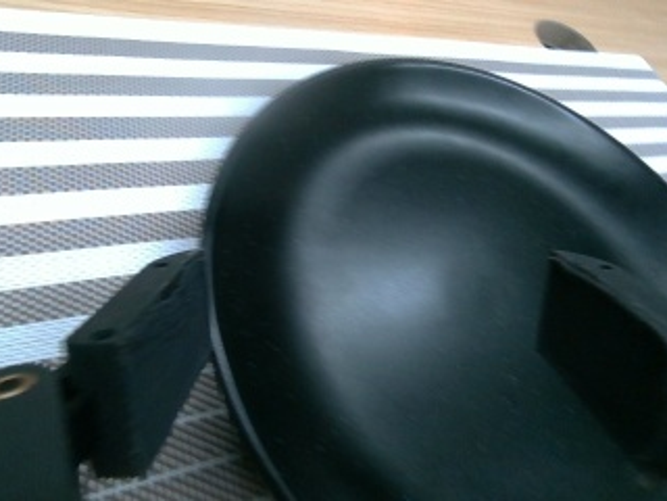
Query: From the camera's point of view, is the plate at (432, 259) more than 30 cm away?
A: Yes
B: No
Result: B: No
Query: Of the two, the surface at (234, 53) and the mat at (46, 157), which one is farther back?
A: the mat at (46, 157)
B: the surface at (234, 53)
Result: B: the surface at (234, 53)
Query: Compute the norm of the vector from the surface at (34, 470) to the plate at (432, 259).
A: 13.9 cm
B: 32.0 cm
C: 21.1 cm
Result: A: 13.9 cm
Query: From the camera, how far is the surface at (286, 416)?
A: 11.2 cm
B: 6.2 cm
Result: A: 11.2 cm
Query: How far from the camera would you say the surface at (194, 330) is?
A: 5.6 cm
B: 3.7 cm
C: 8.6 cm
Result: C: 8.6 cm
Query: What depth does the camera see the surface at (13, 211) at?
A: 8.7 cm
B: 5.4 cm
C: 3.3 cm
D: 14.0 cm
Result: D: 14.0 cm
